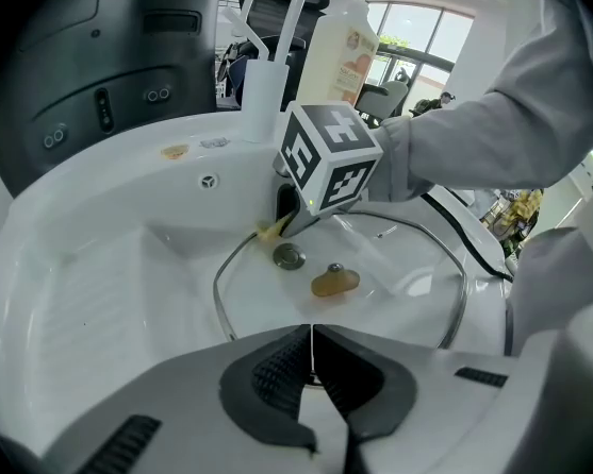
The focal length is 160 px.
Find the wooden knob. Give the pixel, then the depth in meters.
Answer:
(334,285), 0.209 meters

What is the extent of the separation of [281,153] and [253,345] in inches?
6.71

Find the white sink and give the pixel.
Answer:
(108, 285)

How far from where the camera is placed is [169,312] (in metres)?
0.123

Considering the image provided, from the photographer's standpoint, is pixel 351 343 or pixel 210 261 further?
pixel 210 261

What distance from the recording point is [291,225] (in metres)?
0.240

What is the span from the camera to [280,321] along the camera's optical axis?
205 millimetres

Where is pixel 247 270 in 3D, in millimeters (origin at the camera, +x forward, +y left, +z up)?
(256, 81, -54)

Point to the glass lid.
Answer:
(406, 295)

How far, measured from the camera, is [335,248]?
321 mm

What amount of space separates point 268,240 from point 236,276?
7.7 centimetres

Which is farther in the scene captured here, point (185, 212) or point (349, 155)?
point (185, 212)

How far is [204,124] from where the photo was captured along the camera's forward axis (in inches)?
8.21

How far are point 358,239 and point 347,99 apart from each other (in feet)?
0.906

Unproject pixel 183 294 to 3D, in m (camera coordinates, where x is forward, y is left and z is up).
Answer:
(0.163, 0.134, -0.066)

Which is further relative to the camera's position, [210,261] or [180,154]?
[210,261]

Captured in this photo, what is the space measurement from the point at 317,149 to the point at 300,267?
214 millimetres

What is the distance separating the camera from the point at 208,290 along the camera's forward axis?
0.679ft

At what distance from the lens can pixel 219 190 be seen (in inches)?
8.49

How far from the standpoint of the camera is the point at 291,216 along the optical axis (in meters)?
0.243
